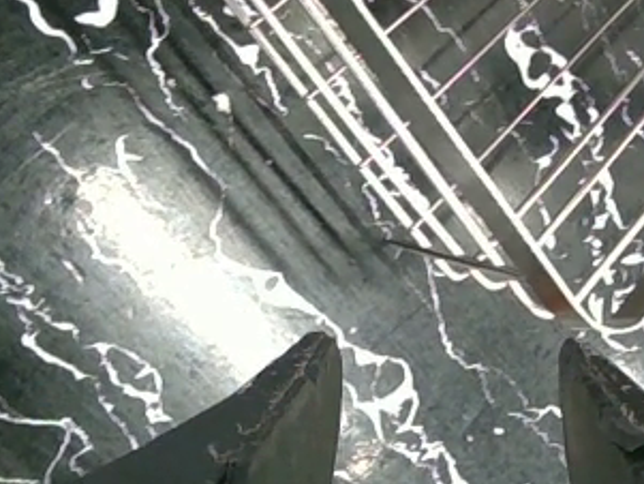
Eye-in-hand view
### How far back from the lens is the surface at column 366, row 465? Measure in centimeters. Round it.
32 centimeters

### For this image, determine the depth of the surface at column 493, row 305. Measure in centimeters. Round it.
35 centimeters

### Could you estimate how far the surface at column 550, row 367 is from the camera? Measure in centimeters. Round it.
36 centimeters

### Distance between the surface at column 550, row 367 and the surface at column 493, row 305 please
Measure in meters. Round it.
0.04 meters

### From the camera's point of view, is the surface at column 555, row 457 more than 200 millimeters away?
Yes

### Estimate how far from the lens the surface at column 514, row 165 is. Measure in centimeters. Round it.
36 centimeters

